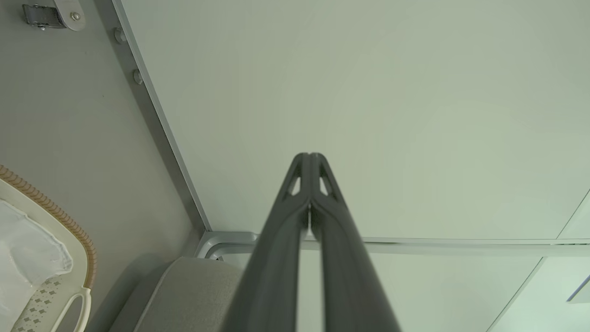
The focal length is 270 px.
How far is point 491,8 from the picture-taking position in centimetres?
42.0

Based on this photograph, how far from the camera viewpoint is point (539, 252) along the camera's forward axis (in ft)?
2.355

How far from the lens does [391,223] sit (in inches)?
31.33

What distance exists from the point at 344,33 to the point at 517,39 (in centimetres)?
31.3

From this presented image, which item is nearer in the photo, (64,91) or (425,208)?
(64,91)

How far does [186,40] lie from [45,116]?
28.9cm

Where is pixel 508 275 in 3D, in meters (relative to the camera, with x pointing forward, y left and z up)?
(0.864, -0.712, -0.368)

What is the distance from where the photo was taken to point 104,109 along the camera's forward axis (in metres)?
0.575

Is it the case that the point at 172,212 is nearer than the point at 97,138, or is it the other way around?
the point at 97,138

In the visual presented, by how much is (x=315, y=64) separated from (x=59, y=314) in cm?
59.5

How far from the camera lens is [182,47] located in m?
0.548

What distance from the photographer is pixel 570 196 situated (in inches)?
24.81

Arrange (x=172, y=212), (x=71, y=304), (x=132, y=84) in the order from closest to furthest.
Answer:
(x=71, y=304)
(x=132, y=84)
(x=172, y=212)

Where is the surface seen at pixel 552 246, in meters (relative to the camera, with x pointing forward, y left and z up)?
(0.708, -0.720, -0.228)

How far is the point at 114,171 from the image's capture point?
1.994ft

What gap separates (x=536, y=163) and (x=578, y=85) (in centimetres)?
19.0

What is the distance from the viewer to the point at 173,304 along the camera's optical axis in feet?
1.970

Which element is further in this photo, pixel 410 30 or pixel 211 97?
pixel 211 97

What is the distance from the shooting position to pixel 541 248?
2.345 ft

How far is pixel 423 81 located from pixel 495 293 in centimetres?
88.3

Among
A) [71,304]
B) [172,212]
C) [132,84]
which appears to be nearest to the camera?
[71,304]

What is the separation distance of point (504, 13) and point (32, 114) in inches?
32.61

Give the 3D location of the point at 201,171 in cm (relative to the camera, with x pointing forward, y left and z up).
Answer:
(75.5, 26.2, -1.4)
